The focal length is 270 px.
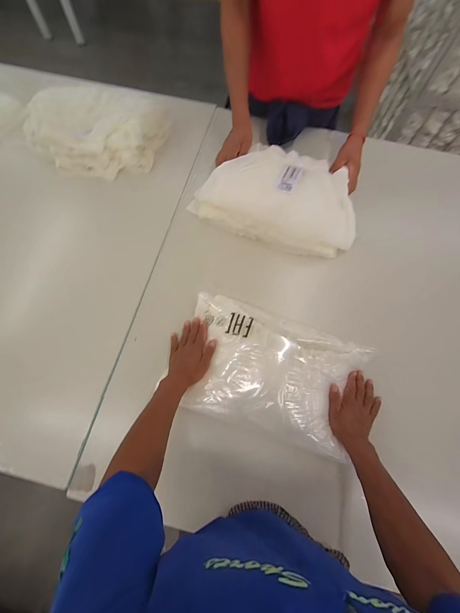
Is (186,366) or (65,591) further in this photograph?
(186,366)

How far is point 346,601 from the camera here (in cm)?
22.8

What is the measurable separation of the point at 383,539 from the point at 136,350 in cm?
57.3

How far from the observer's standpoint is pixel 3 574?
1079 mm

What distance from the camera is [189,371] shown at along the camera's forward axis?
555mm

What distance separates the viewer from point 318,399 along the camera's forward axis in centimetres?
58.3

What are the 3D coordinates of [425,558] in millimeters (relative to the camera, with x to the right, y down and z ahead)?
(266, 344, 372)

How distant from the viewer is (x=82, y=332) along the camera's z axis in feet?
5.341

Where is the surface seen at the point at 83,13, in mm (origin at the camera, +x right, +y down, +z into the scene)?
(-968, -1932, 1796)

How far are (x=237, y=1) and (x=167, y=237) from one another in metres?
0.570

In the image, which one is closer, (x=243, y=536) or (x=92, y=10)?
(x=243, y=536)

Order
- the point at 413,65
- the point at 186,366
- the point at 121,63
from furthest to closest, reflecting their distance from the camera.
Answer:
1. the point at 121,63
2. the point at 413,65
3. the point at 186,366

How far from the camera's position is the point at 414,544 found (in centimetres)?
38.7

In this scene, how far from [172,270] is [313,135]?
645 mm

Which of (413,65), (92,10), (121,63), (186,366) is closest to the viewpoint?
(186,366)

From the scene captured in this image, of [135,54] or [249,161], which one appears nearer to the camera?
[249,161]

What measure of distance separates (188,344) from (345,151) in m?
0.659

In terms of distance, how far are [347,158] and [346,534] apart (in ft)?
2.834

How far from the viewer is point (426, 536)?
393mm

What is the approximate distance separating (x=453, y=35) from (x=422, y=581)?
5.281 feet

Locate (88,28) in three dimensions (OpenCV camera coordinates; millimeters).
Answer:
(-962, -1895, 1860)

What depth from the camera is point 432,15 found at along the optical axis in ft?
3.670

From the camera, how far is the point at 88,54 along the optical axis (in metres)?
1.923
